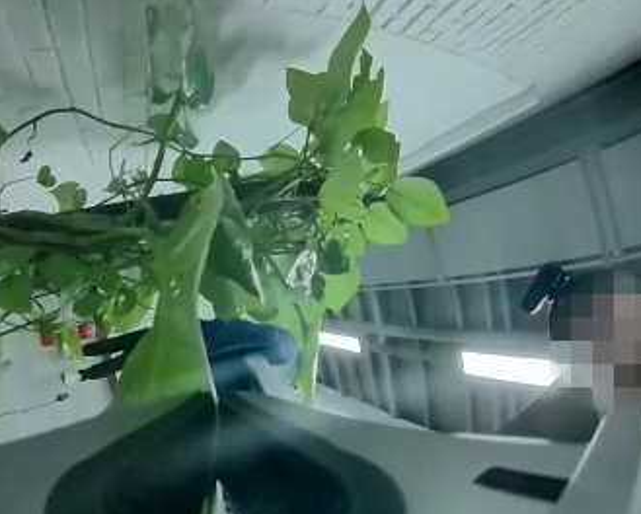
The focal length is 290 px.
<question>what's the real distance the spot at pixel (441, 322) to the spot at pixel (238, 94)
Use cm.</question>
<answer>308.7 cm</answer>
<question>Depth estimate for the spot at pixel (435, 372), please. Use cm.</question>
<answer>331.7 cm</answer>
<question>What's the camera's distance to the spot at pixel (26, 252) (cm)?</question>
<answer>25.8 cm</answer>
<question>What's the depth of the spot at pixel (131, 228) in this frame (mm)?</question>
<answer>422 mm</answer>
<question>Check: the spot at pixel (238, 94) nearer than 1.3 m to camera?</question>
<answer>Yes</answer>
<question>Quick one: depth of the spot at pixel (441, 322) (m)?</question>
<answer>3.195 m</answer>
